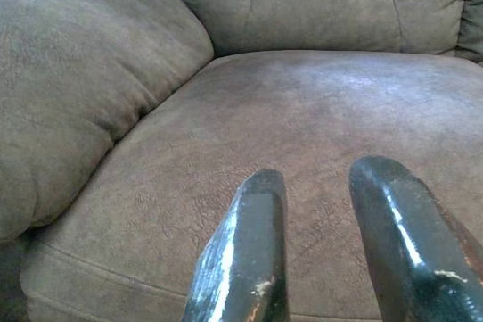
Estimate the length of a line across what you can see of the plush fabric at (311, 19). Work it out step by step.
Real size ~ 45.8 cm
Edge pixels: (200, 19), (459, 19)
Apparent size = 459 - 200 = 259 px
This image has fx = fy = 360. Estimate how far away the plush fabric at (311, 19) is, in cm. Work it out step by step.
Depth = focal length * real size / apparent size = 360 * 45.8 / 259 = 63.7 cm
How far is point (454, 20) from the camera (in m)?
0.63
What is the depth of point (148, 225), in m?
0.29
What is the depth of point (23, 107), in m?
0.27
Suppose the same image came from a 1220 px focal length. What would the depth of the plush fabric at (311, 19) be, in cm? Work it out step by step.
Depth = focal length * real size / apparent size = 1220 * 45.8 / 259 = 215.7 cm
